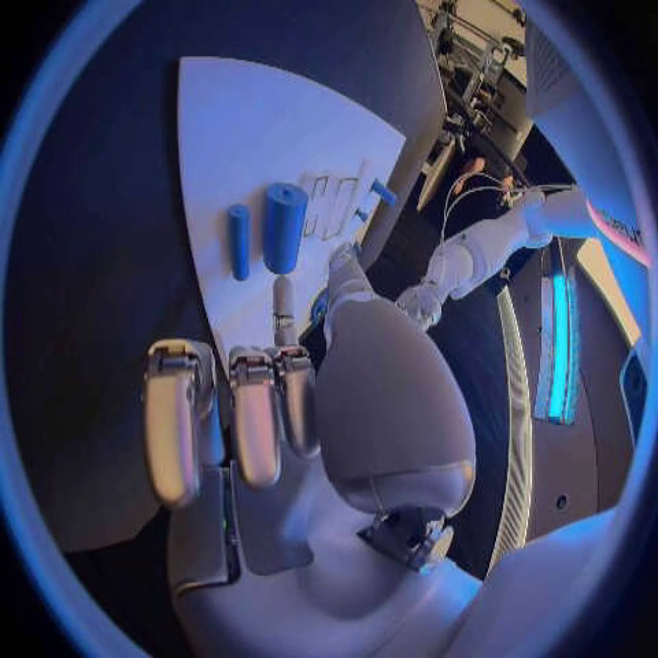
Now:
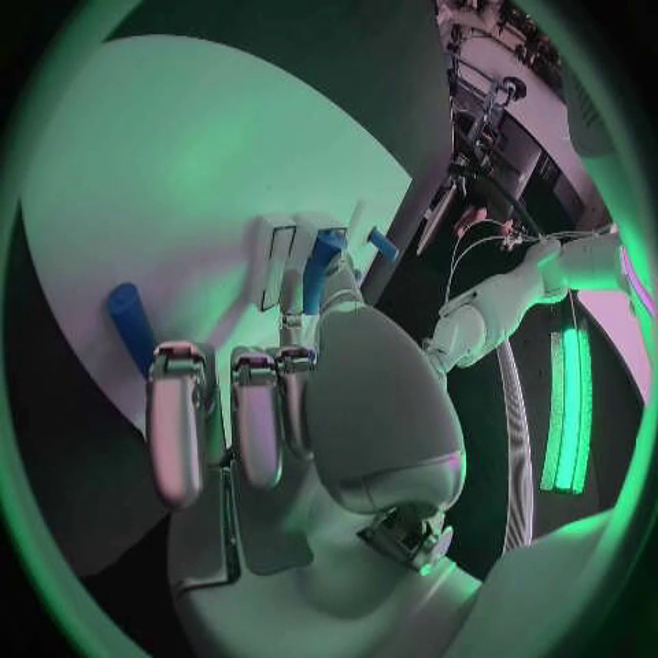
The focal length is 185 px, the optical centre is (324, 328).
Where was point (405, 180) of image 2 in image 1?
[399, 140]
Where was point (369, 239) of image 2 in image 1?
[372, 188]
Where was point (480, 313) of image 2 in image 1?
[469, 251]
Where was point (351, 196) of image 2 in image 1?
[358, 156]
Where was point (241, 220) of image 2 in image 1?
[295, 172]
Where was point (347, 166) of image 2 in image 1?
[356, 135]
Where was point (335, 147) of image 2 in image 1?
[348, 124]
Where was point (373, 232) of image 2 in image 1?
[375, 183]
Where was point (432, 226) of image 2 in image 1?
[432, 180]
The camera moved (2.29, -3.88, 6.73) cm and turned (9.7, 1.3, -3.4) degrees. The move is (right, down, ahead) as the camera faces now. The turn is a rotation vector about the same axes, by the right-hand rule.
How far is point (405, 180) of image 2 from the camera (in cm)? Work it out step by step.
In image 1: (399, 140)
Lens distortion: too large to triangulate
Depth by eye ≈ 23.4 cm
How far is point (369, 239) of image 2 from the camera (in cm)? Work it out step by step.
In image 1: (372, 188)
Lens distortion: too large to triangulate
Depth by eye ≈ 23.3 cm
